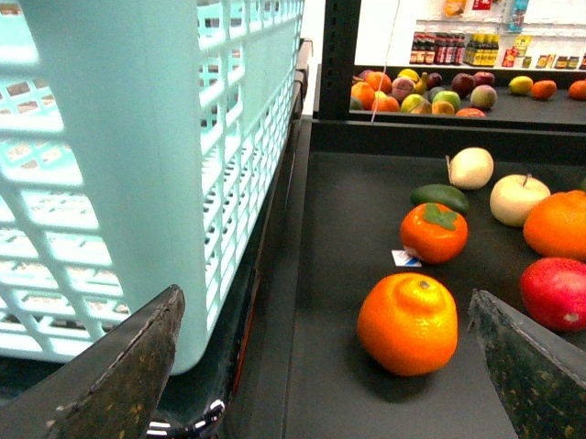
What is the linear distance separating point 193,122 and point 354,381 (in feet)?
0.98

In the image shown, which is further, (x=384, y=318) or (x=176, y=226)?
(x=384, y=318)

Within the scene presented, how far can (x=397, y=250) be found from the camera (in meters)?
0.53

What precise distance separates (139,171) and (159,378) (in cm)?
6.3

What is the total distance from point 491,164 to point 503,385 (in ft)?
2.26

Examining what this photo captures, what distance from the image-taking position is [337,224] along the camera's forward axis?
59.5 centimetres

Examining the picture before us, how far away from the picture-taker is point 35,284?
154 mm

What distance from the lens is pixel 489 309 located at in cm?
9.1

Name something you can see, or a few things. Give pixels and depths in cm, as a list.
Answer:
- mint plastic basket (138, 163): 11.4 cm
- large orange (408, 323): 30.2 cm

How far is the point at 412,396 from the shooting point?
1.064ft

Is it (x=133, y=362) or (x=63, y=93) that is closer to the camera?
(x=133, y=362)

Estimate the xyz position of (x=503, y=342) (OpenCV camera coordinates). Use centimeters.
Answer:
(5.0, 2.9, 8.5)

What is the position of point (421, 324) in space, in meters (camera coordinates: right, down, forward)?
(0.106, 0.087, 0.299)

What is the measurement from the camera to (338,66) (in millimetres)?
895

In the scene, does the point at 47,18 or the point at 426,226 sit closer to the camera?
the point at 47,18

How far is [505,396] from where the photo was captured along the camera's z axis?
0.09 metres

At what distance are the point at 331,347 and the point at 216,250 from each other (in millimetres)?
227

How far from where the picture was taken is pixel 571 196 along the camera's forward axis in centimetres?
49.6
